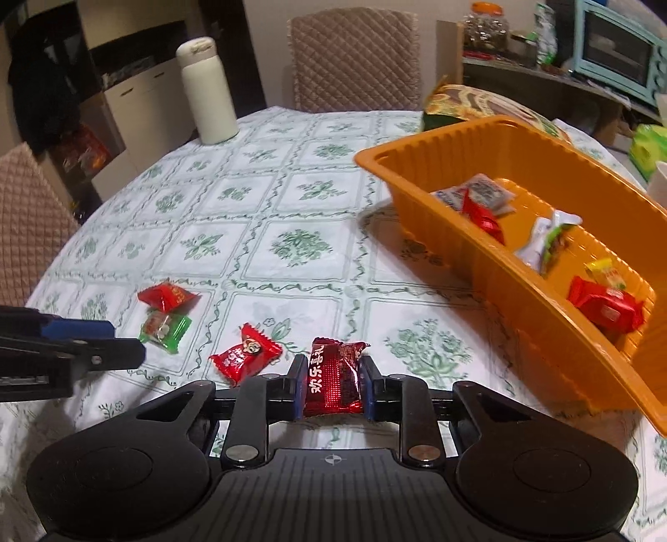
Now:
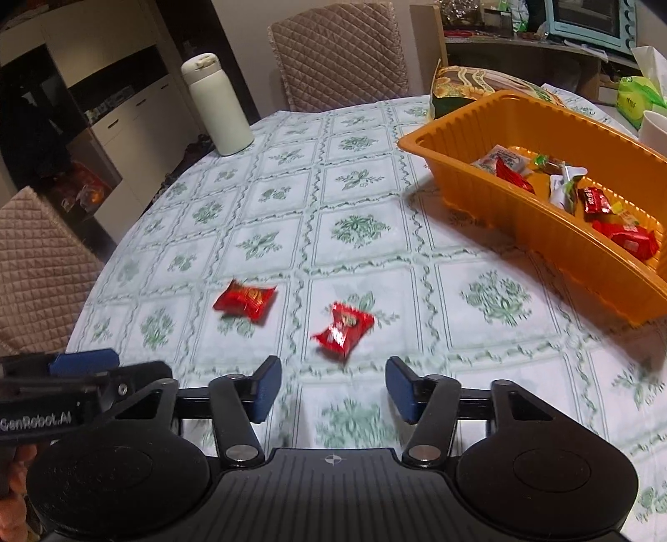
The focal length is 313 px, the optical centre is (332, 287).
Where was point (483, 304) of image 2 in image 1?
[410, 358]
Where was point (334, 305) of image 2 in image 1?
[244, 327]
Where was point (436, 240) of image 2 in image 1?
[377, 272]
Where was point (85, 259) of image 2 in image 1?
[67, 225]
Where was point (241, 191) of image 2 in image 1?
[206, 184]
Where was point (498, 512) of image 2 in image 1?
on the gripper
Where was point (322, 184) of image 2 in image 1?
[281, 190]
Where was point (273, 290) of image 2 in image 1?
[197, 297]
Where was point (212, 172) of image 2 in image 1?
[188, 160]
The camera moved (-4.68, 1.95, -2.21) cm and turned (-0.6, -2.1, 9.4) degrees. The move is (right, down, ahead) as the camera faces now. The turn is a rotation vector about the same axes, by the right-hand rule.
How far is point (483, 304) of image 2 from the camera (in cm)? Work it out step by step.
In image 1: (410, 358)
Lens distortion: too large to triangulate
Depth by eye: about 20.1 cm
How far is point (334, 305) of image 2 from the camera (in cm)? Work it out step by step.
In image 1: (244, 327)
Lens distortion: small
With the camera's turn undone = (244, 327) rotated by (0.6, 2.1, -9.4) degrees = (264, 336)
Parallax in x = 264 - 334 = -70 px
Pixels from centre = 264 - 332 = -68 px
Depth = (focal length * move right - pixels from centre * move ahead) / parallax = (313 * (-4.68) - (-68) * (-2.21)) / (-70) = (-1464.84 - 150.28) / (-70) = -1615.12 / (-70) = 23.1 cm
